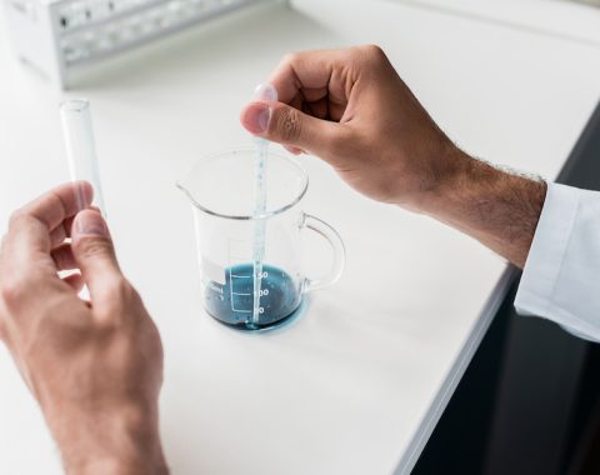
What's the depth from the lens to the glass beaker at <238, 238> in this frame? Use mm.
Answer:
789 millimeters.
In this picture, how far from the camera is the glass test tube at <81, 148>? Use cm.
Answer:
75.6 centimeters.
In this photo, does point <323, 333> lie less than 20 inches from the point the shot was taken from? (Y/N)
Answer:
N
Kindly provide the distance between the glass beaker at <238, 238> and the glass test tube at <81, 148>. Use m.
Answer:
approx 0.108 meters
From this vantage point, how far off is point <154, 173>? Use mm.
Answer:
That's 938 millimeters.
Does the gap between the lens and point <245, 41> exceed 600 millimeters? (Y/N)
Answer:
Y
